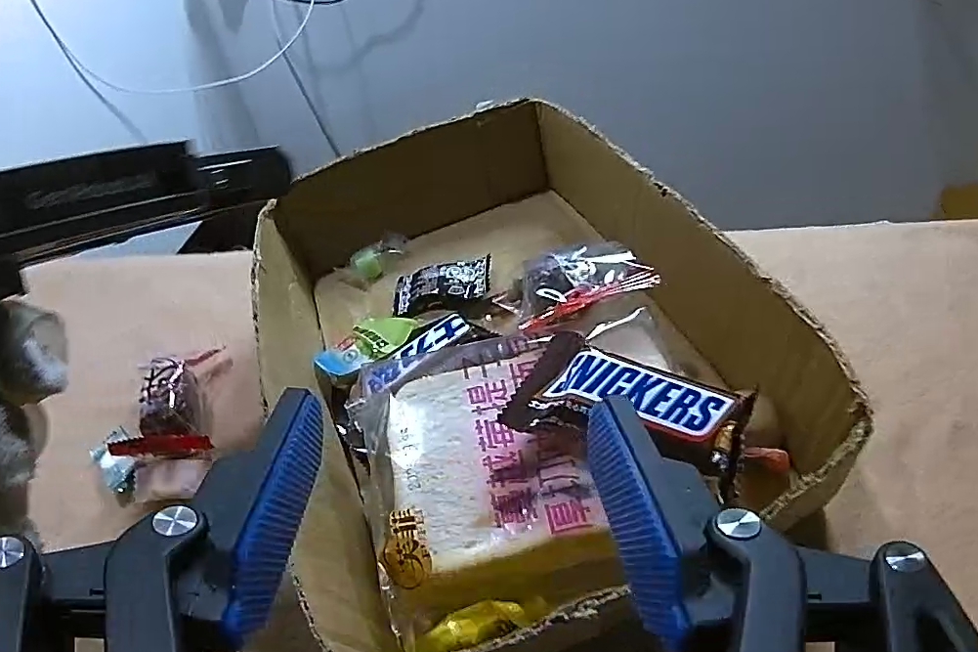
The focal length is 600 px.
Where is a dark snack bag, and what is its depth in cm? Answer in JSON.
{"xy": [454, 284], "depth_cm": 29.5}
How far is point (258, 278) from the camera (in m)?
0.259
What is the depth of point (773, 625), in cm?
5.4
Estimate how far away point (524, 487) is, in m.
0.177
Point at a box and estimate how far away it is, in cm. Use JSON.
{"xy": [520, 179], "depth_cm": 35.6}
